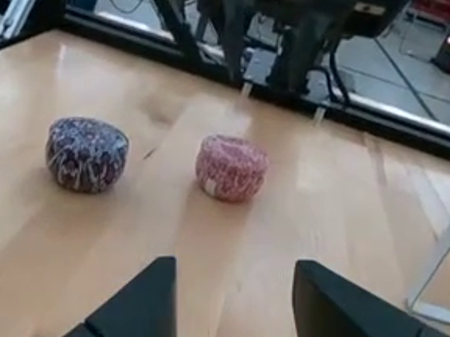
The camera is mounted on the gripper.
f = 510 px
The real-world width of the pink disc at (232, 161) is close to 57 mm.
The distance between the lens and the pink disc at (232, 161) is 423 mm.
